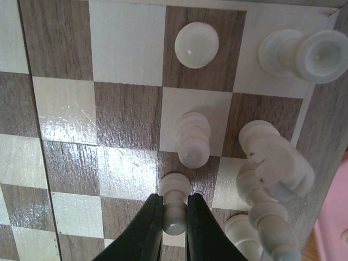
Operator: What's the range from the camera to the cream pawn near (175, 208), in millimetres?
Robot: Approximately 85 mm
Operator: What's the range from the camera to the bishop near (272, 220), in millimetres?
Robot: Approximately 75 mm
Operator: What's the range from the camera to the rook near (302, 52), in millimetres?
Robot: Approximately 55 mm
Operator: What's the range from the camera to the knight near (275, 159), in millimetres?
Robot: Approximately 68 mm
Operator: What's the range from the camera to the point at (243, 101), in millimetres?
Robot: Approximately 91 mm
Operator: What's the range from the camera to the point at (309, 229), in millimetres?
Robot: Approximately 113 mm
